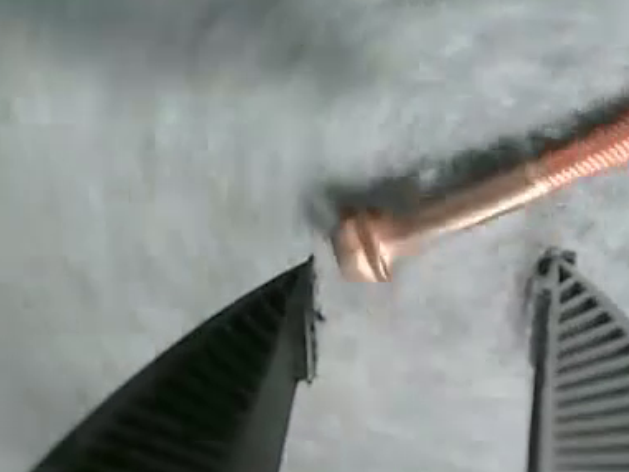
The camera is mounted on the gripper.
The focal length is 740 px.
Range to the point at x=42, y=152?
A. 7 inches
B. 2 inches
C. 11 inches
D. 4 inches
A
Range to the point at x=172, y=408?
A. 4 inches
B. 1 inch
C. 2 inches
A
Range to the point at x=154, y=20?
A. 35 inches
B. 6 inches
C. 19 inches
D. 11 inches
B
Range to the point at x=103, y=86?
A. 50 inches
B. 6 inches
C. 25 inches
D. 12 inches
B
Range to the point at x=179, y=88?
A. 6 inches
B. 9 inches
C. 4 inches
A
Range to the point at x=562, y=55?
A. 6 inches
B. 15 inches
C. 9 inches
A
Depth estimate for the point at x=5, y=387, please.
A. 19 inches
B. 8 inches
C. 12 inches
B
